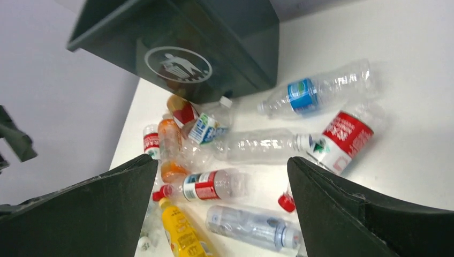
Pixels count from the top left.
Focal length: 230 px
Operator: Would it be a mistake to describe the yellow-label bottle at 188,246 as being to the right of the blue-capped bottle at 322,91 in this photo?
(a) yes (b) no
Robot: (a)
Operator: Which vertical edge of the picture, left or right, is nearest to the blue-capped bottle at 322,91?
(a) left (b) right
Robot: (b)
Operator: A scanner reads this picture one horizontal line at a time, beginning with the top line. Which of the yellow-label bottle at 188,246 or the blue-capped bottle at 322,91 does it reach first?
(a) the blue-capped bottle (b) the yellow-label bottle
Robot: (a)
